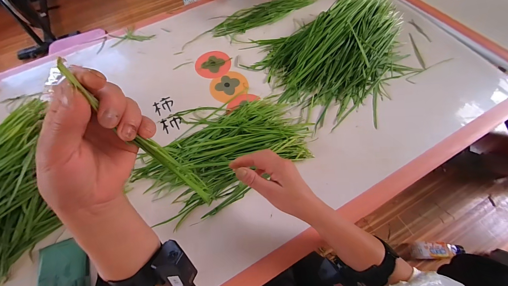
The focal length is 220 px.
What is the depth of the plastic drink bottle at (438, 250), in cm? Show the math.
Edges: (411, 250), (465, 250)
Actual span ≈ 24.2 cm
Span in pixels = 465 - 411 = 54 px
Distance = focal length × actual span / span in pixels = 220 × 24.2 / 54 = 98.6 cm
